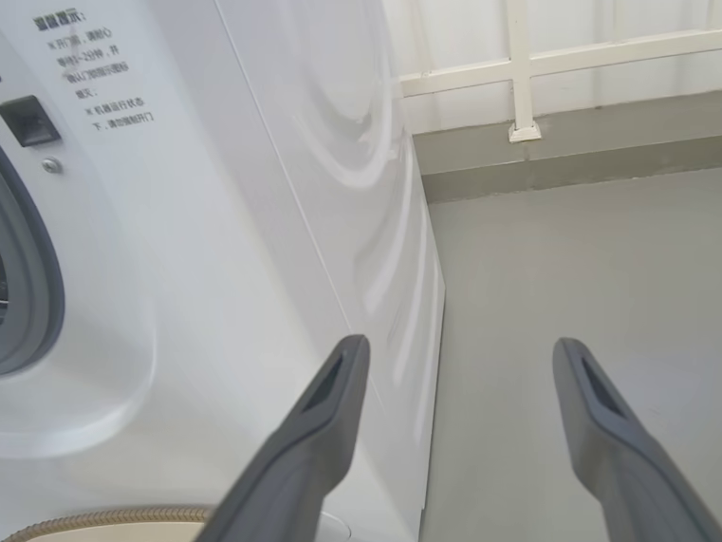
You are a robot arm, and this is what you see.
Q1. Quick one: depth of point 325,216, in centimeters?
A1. 30.8 cm

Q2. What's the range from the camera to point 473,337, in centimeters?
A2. 67.5 cm

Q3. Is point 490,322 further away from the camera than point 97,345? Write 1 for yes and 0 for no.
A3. 1

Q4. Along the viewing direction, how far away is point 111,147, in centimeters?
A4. 21.8 cm

